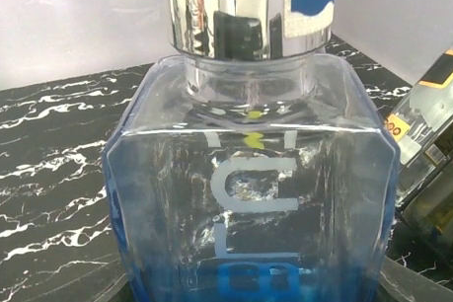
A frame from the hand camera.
Depth estimate for the silver cap at (247, 2), please. I need it in millimeters. A rough figure will do. Just the number.
=> 70
distance from fingertips to the bottle at (252, 155) (millimeters)? A rough figure will do. Just the number.
=> 77
